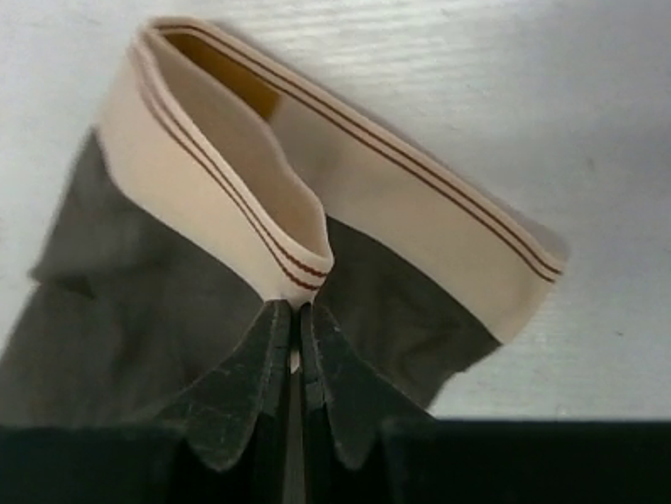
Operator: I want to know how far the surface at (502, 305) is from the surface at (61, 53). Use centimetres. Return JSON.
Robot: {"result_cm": 19.5}
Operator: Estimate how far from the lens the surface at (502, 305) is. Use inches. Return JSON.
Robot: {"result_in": 9.2}
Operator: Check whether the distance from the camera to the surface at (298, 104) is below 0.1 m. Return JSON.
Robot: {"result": false}
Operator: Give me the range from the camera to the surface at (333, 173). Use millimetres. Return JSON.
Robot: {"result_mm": 232}
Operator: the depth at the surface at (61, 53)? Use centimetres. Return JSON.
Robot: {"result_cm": 25.7}
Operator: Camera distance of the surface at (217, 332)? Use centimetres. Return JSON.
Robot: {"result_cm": 26.0}
